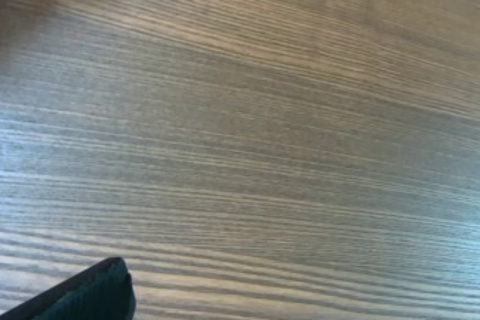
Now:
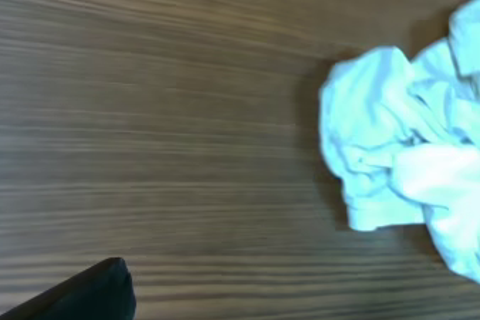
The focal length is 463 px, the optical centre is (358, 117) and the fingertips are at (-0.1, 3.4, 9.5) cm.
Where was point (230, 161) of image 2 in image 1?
[322, 185]
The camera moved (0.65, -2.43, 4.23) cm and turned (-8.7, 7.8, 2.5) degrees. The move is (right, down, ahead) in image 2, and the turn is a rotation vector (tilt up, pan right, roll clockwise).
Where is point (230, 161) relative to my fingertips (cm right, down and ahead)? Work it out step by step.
Match in image 1: (322, 185)
Lens distortion: small
Corrected for the turn = (322, 185) rotated by (8.7, -7.8, -2.5) degrees = (260, 118)
Disparity in y = 118 - 161 = -43 px
Pixels from centre = 118 - 117 = 1 px
Depth = (focal length * move down - pixels from centre * move ahead) / disparity = (463 * (-2.43) - 1 * 4.23) / (-43) = (-1125.09 - 4.23) / (-43) = -1129.32 / (-43) = 26.3 cm
Right of the camera = (x - centre x) * depth / focal length = (230 - 358) * 26.3 / 463 = -7.3 cm
Down from the camera = (y - centre y) * depth / focal length = (161 - 117) * 26.3 / 463 = 2.5 cm
Offset = (right, down, depth) - fingertips = (-7.3, 2.5, 26.3) - (-0.1, 3.4, 9.5) = (-7.2, -0.9, 16.8) cm
Between the fingers? no
